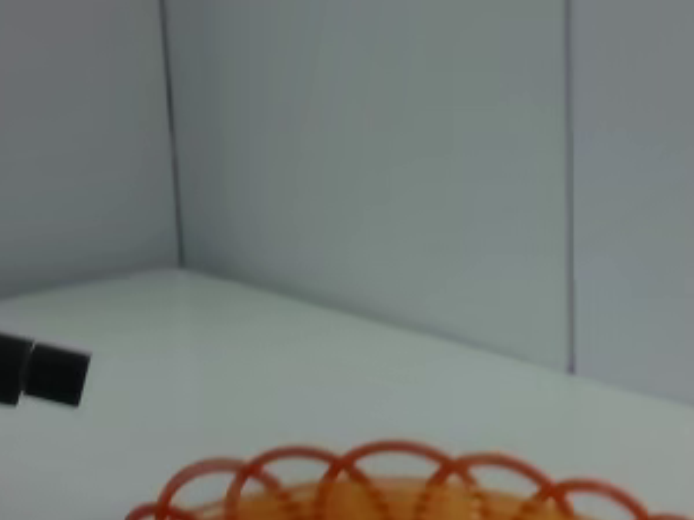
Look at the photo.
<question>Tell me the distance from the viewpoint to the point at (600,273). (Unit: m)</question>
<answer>Around 0.694 m.</answer>
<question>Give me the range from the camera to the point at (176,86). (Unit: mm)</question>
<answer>The point at (176,86) sits about 995 mm away.</answer>
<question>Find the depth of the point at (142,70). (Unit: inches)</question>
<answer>Somewhere near 39.4 in.</answer>
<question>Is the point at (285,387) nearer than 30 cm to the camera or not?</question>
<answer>Nope.</answer>
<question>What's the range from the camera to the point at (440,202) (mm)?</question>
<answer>It's about 782 mm away.</answer>
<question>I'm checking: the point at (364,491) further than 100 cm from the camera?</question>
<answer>Nope.</answer>
